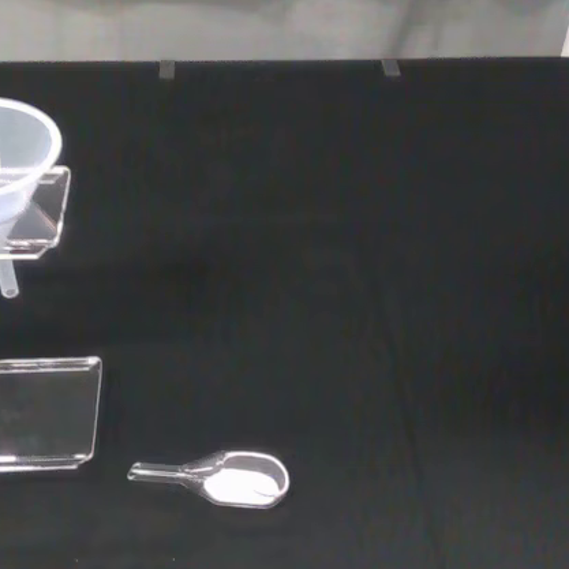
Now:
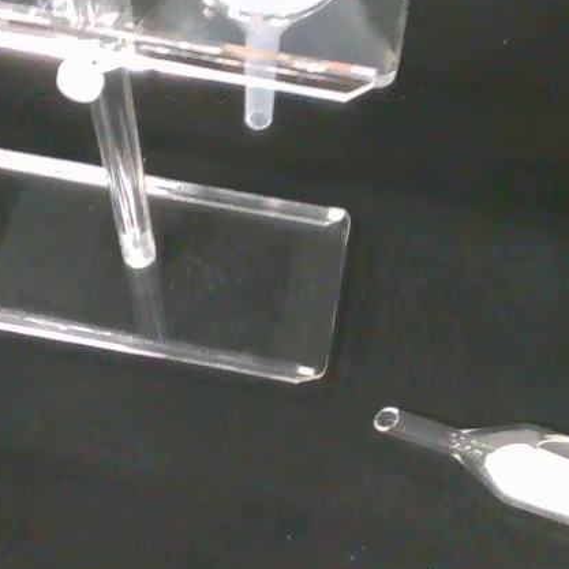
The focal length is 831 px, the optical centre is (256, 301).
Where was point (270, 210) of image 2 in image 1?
[48, 367]
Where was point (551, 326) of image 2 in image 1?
[240, 400]
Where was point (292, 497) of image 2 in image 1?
[78, 534]
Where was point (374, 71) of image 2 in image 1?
[46, 240]
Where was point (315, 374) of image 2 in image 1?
[86, 457]
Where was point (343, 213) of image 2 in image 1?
[97, 359]
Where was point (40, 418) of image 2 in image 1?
out of view
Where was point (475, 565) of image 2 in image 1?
[203, 546]
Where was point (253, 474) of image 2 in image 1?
[49, 527]
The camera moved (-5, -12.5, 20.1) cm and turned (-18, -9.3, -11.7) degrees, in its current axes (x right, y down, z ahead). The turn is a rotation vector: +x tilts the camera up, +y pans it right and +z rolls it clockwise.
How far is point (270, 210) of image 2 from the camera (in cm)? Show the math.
Match in image 1: (48, 367)
Lens distortion: small
With the camera's turn undone = (48, 367) rotated by (18, 9.3, 11.7) degrees = (201, 75)
Parallax in y = 75 - 210 = -135 px
Pixels from centre = 75 - 301 = -226 px
Depth = (focal length × move down - pixels from centre × move ahead) / parallax = (831 × (-12.5) - (-226) × 20.1) / (-135) = (-10387.5 - (-4542.6)) / (-135) = -5844.9 / (-135) = 43.3 cm
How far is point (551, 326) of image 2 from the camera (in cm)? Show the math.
Match in image 1: (240, 400)
Lens distortion: small
With the camera's turn undone = (240, 400) rotated by (18, 9.3, 11.7) degrees = (383, 146)
Parallax in y = 146 - 326 = -180 px
Pixels from centre = 146 - 301 = -155 px
Depth = (focal length × move down - pixels from centre × move ahead) / parallax = (831 × (-12.5) - (-155) × 20.1) / (-180) = (-10387.5 - (-3115.5)) / (-180) = -7272 / (-180) = 40.4 cm
